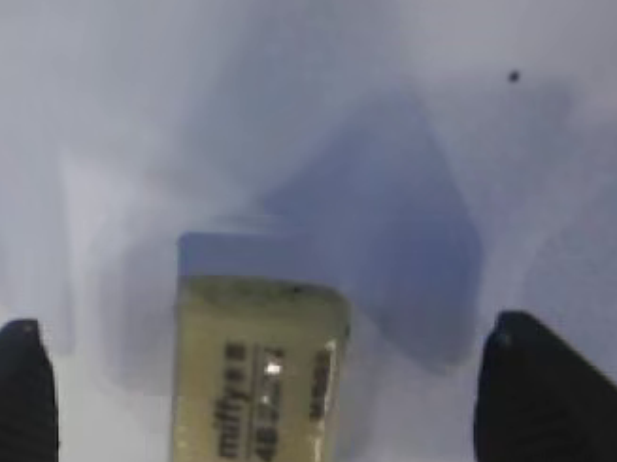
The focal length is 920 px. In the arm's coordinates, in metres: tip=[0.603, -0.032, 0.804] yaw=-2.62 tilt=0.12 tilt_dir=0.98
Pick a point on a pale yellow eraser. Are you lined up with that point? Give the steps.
Pale yellow eraser: pixel (255, 396)
Going straight down, the gripper lands at: (258, 341)
Gap right in the picture ≈ 0.001 m
Gap up in the picture ≈ -0.005 m
Picture right, in the arm's axes = (cos(yaw), sin(yaw)) = (cos(-2.62), sin(-2.62)) = (-0.867, -0.498)
Picture up, in the arm's axes = (-sin(yaw), cos(yaw)) = (0.498, -0.867)
Move = gap right · picture right + gap up · picture up = 0.001 · (-0.867, -0.498) + (-0.005) · (0.498, -0.867) = (-0.003, 0.004) m
Goal = tip + move = (0.603, -0.032) + (-0.003, 0.004) = (0.600, -0.028) m
Distance to move = √((-0.003)² + 0.004²) = 0.005 m
Lined up (within 0.02 m)? 0.005 < 0.02, so yes
